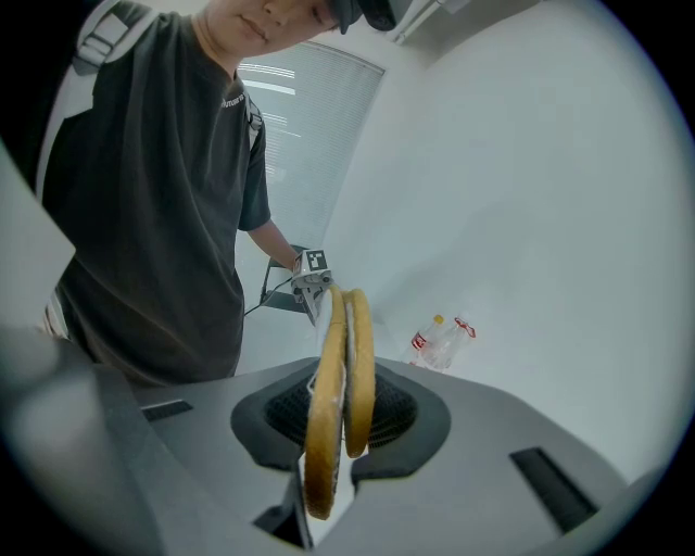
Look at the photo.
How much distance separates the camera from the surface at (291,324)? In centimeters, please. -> Depth: 56.5 cm.
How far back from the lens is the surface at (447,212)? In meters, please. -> 0.503 m.
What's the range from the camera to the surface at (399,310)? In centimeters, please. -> It's 66.2 cm away.
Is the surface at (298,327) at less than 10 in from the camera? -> no
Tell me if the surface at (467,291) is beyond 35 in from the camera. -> no
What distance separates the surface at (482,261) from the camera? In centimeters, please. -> Its depth is about 37.2 cm.
